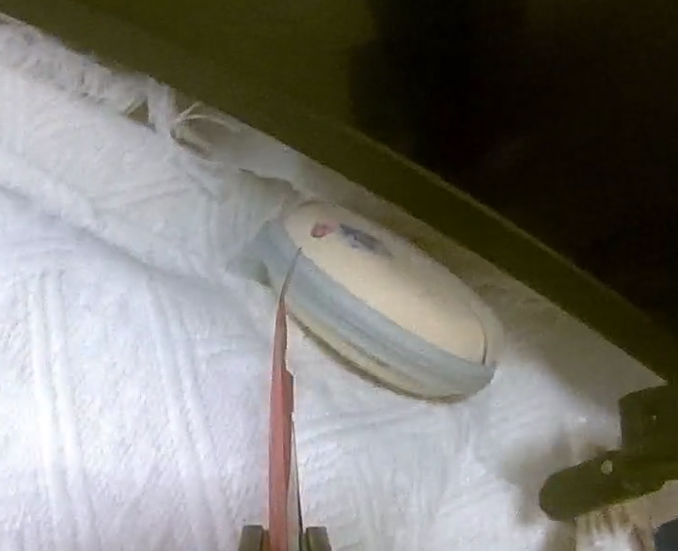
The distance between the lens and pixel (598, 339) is 35.4 centimetres.
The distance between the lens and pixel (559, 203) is 27.6 centimetres.
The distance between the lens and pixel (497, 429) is 32.6 centimetres.
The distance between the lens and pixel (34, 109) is 28.8 centimetres.
